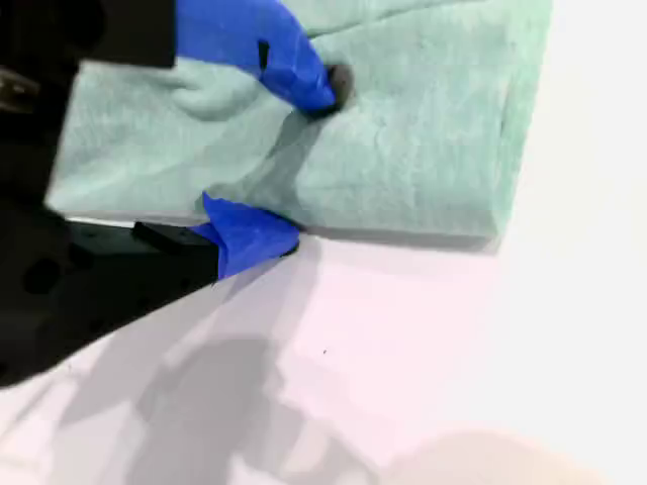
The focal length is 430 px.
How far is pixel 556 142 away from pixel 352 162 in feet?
0.206

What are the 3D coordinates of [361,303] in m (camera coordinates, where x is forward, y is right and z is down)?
(0.134, 0.005, 0.024)

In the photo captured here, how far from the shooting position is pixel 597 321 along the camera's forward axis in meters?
0.112

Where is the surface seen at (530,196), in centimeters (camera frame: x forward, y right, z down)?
(13.0, 5.5, -1.2)

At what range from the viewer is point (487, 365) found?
0.380 feet

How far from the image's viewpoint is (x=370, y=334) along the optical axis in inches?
5.07

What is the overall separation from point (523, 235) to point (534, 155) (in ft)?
0.096

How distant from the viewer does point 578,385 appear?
0.108 meters

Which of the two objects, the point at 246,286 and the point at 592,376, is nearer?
the point at 592,376

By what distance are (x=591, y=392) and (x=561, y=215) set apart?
51 mm

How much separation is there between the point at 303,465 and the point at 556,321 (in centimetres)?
8.0

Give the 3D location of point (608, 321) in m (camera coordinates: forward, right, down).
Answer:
(0.111, 0.066, 0.024)

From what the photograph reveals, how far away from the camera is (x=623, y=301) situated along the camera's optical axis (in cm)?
11.2

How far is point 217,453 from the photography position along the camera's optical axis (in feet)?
0.424

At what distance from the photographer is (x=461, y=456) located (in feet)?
0.359

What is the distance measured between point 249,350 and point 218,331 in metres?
0.014

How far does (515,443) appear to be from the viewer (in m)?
0.107

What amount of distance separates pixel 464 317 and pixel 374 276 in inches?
1.18

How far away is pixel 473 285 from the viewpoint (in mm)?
125
